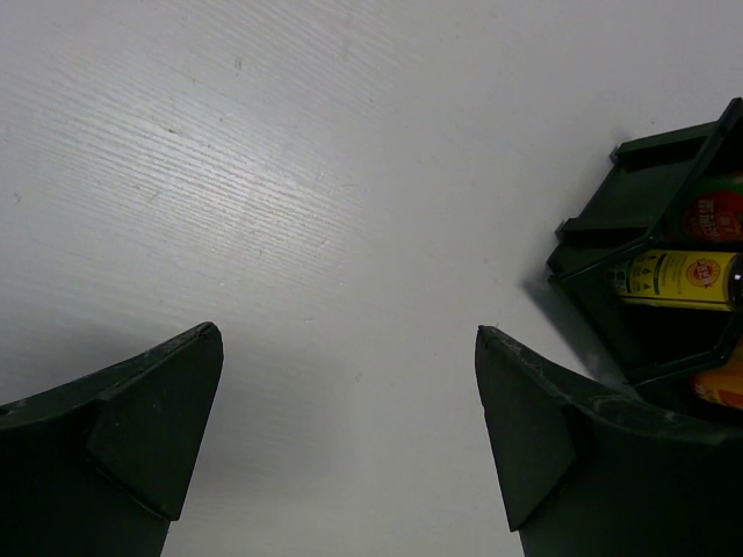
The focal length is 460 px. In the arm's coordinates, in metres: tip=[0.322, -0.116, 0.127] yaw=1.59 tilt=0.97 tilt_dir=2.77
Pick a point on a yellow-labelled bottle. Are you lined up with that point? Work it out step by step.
Yellow-labelled bottle: pixel (662, 277)
Where the gripper would land if it went straight down: (253, 309)
Error right in the picture ≈ 0.256 m
Error up in the picture ≈ 0.016 m
Picture right, in the arm's axes = (cos(yaw), sin(yaw)) = (cos(1.59), sin(1.59)) = (-0.019, 1.000)
Picture up, in the arm's axes = (-sin(yaw), cos(yaw)) = (-1.000, -0.019)
Move = error right · picture right + error up · picture up = 0.256 · (-0.019, 1.000) + 0.016 · (-1.000, -0.019) = (-0.021, 0.256) m
New position = tip + move = (0.322, -0.116) + (-0.021, 0.256) = (0.301, 0.140) m
Distance to move = √((-0.021)² + 0.256²) = 0.257 m
Lined up (within 0.02 m)? 0.257 ≥ 0.02, so no
